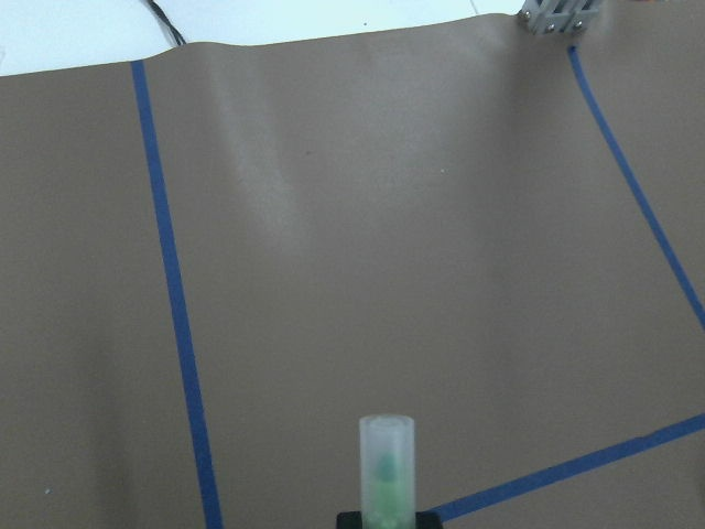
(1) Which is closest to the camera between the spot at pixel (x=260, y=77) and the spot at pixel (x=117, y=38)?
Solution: The spot at pixel (x=260, y=77).
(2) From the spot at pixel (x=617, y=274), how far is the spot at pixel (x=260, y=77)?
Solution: 344 mm.
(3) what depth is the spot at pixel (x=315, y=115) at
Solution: 437 mm.
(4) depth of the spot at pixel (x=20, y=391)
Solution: 329 mm.
